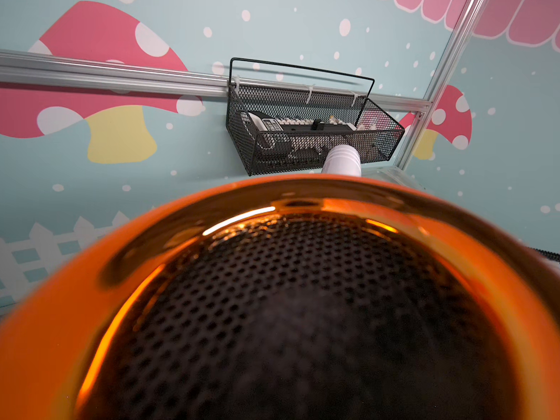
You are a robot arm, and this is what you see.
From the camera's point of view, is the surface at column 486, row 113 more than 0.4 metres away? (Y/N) Y
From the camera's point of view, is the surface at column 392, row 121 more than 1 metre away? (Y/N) N
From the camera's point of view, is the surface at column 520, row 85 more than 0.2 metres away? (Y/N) Y
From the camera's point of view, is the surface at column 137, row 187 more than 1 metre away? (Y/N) N
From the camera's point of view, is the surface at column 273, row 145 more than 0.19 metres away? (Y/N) Y
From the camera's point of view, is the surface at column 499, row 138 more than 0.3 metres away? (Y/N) Y
